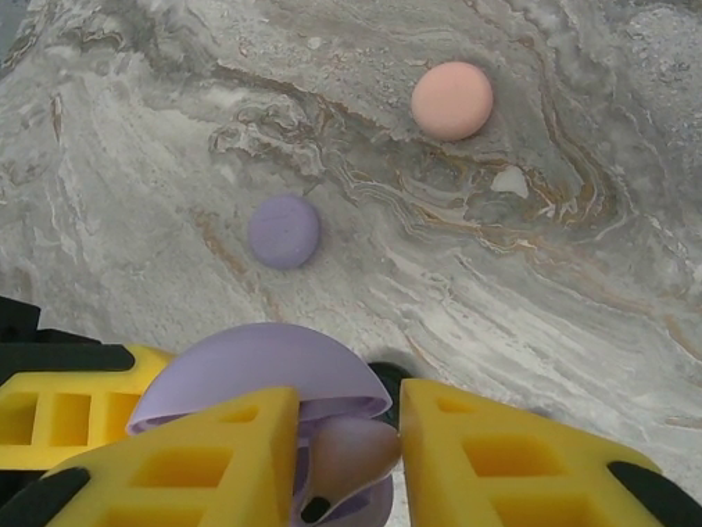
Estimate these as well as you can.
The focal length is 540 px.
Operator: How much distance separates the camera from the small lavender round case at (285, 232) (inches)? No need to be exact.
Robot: Depth: 14 in.
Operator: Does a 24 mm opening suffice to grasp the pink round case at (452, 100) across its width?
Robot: no
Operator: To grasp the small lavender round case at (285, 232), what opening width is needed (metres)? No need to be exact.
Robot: Around 0.05 m across.
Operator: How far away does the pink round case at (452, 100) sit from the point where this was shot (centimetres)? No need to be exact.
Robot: Close to 32 cm.
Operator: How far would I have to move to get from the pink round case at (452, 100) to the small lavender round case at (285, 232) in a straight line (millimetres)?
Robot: 132 mm
